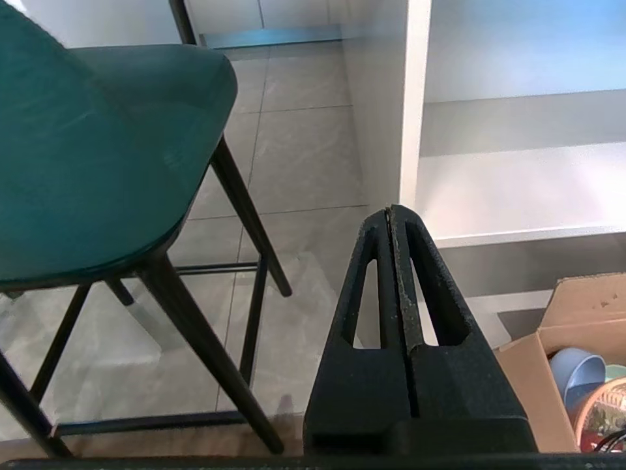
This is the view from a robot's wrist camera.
Estimate how far the white shelves near 588,189 lies from the spot at pixel 609,125 in the physical scene.
Options: 7.9 cm | 11.9 cm | 27.0 cm | 18.0 cm
-> 18.0 cm
what is distance of the white shelves near 588,189 to the camera
Options: 34.7 cm | 52.8 cm
-> 52.8 cm
Distance, the spot at pixel 531,55 to the spot at pixel 507,67?
Options: 1.9 cm | 4.0 cm
-> 4.0 cm
